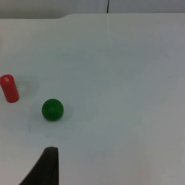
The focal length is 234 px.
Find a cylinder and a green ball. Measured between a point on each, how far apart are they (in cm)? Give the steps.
Cylinder: at (9, 88), depth ~ 47.3 cm
Green ball: at (52, 110), depth ~ 45.3 cm
Difference across the image ~ 9.8 cm
Depth difference = 47.3 - 45.3 = 2.0 cm
Straight-line distance = sqrt(difference across the image**2 + depth difference**2) = sqrt(9.8**2 + 2.0**2) = 10.0 cm
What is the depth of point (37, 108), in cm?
49.7
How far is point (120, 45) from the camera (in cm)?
63.0
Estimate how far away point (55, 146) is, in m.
0.436
